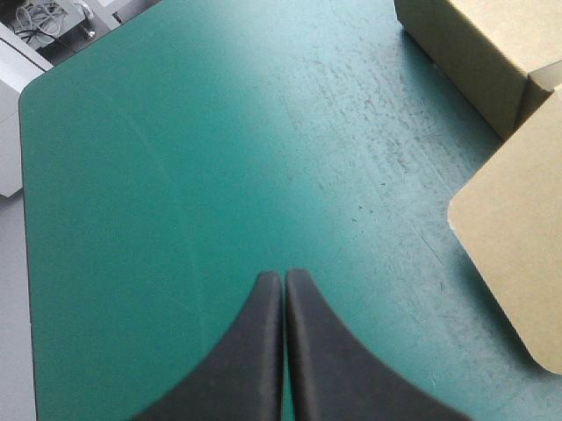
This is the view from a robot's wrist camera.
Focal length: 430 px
Which sits closer to the camera, the point at (397, 260) or the box at (513, 237), in this frame? Tell me briefly.
=> The box at (513, 237).
Camera distance of the point at (71, 362)? Answer in a sentence.
=> I'd estimate 17.0 in.
Tell me how far into the scene the point at (69, 232) sits, measured from the camera. Tell me briefly.
=> 19.8 in.
Measure the box at (513, 237) to the point at (506, 46), straight line. Tell me briefly.
=> approx 5.3 in
